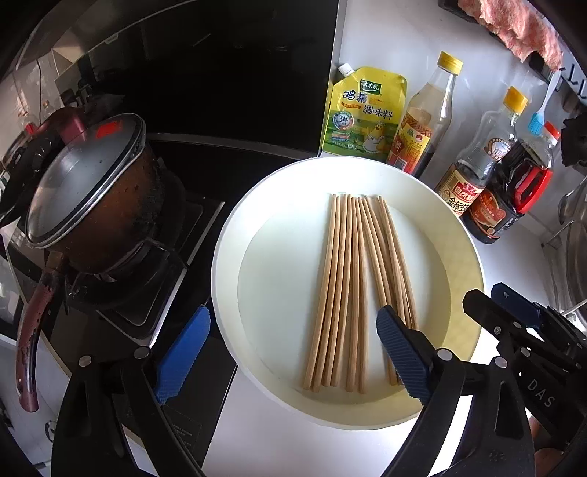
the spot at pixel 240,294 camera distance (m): 0.23
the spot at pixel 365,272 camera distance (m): 0.24
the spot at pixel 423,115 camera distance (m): 0.22
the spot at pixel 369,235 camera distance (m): 0.27
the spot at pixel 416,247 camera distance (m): 0.27
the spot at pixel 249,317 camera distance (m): 0.22
